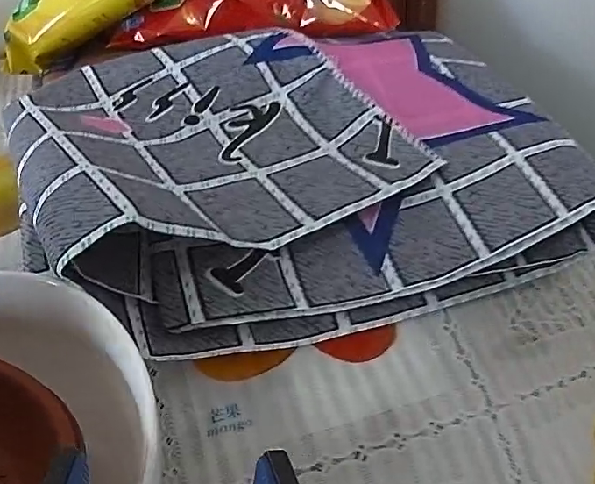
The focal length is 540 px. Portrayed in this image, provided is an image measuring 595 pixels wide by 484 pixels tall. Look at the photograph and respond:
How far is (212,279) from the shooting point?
7.98 inches

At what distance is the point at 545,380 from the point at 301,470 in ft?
0.35

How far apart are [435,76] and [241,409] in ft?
0.65

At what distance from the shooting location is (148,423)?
0.406ft

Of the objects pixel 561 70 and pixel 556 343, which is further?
pixel 561 70

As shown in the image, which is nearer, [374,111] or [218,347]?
[218,347]

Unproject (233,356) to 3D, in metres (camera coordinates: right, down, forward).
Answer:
(-0.024, 0.044, 0.203)

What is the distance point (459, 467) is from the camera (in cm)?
17.6

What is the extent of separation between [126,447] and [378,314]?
0.12 m

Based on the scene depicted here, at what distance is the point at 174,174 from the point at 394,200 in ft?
0.31

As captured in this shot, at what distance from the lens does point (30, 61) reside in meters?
0.34

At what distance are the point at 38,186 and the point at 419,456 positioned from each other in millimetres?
170

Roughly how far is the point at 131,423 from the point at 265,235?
0.09 m

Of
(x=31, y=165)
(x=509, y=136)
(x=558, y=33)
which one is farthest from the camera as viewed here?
(x=558, y=33)

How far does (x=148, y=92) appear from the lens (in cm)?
26.3

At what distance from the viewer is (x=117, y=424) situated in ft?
0.45

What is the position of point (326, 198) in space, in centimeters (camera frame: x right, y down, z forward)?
(1.2, -1.8, 22.2)

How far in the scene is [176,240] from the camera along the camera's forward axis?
0.21 metres

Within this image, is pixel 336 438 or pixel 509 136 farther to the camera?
pixel 509 136

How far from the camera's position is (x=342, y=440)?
7.16 inches

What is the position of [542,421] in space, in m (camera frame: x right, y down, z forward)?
(0.099, 0.064, 0.189)

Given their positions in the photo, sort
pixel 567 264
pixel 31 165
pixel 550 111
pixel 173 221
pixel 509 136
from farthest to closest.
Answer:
pixel 550 111, pixel 509 136, pixel 567 264, pixel 31 165, pixel 173 221

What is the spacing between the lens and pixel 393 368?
0.20 m
